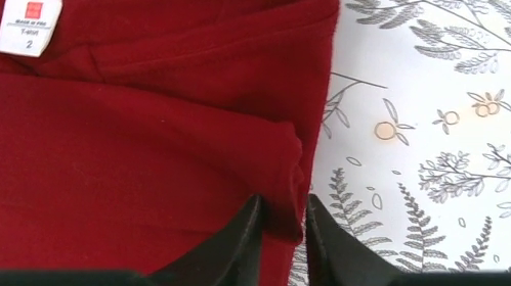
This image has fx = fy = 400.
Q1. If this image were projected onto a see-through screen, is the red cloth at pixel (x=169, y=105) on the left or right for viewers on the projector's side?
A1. Left.

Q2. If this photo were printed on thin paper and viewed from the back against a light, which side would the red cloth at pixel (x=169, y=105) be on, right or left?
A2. Right.

